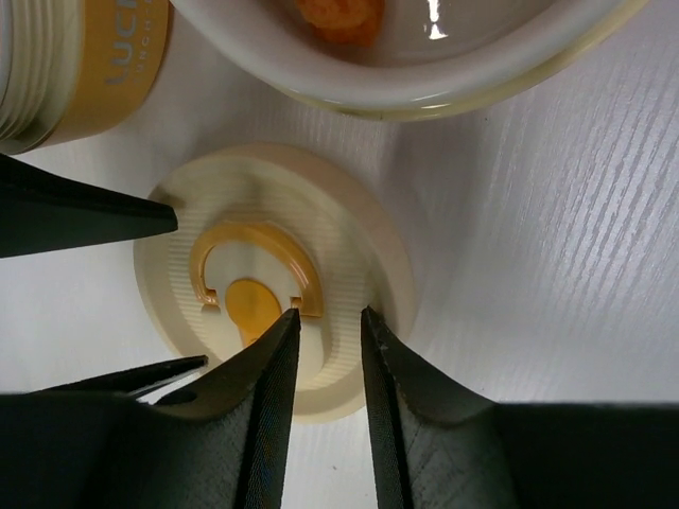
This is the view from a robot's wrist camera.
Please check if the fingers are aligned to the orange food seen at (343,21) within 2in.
No
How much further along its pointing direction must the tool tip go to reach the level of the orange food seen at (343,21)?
That'd be 0.9in.
